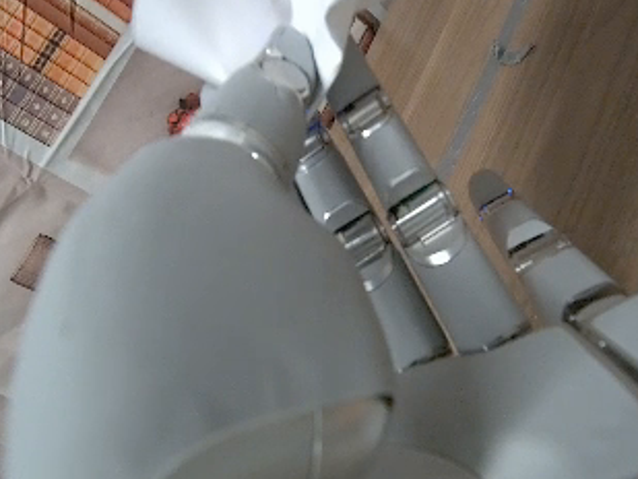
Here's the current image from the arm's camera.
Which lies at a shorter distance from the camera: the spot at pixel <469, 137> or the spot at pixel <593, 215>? The spot at pixel <593, 215>.
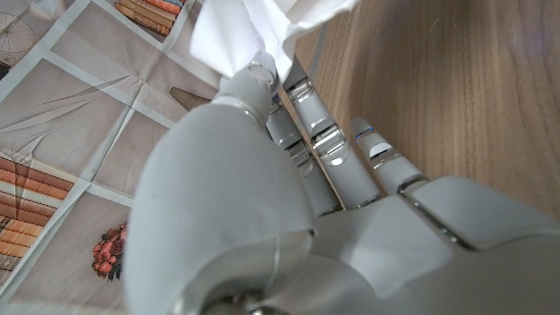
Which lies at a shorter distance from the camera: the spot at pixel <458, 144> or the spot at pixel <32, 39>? The spot at pixel <458, 144>.
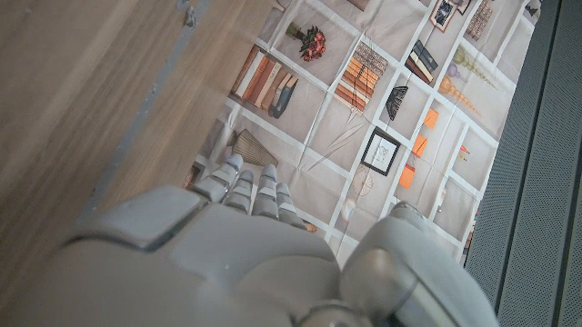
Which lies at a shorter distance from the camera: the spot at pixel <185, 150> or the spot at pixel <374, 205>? The spot at pixel <185, 150>.
